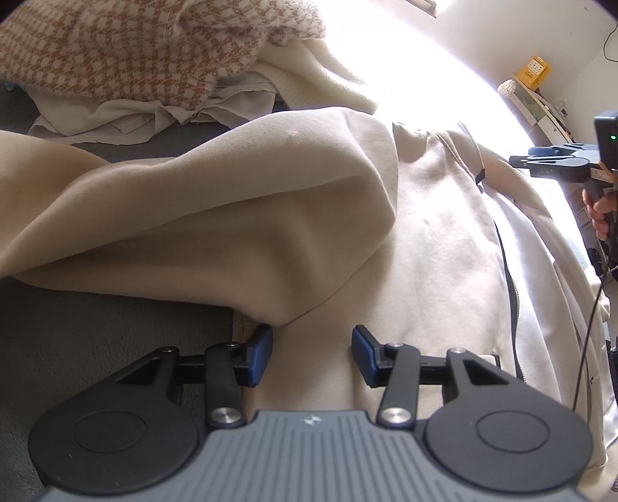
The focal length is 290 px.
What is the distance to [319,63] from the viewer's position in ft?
0.771

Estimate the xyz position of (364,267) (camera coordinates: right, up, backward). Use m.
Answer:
(0.031, -0.004, -0.176)

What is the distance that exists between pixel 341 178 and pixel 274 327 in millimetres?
80

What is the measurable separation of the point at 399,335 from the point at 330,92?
0.217 meters

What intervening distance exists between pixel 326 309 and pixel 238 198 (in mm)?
75

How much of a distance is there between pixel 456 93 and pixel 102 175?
0.724 m

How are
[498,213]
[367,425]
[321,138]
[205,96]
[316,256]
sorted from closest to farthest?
[367,425]
[321,138]
[316,256]
[205,96]
[498,213]

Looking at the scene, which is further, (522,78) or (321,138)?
(522,78)

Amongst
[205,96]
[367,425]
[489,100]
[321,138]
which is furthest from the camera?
[489,100]

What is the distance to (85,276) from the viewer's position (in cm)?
10.3

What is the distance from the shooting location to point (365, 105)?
0.250m

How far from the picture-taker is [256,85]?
0.210 meters

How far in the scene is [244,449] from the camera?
0.161ft

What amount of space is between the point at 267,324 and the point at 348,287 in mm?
52

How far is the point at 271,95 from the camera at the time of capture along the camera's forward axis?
0.721 ft

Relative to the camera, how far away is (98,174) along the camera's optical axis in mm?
82

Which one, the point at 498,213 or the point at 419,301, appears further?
the point at 498,213

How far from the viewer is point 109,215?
0.085m

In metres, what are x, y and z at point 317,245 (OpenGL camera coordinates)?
(0.001, 0.008, -0.142)

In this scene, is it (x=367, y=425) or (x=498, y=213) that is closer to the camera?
(x=367, y=425)

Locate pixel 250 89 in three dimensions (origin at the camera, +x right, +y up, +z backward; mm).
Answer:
(-54, 145, -208)

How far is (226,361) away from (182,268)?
0.173ft

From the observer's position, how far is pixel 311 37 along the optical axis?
218 mm
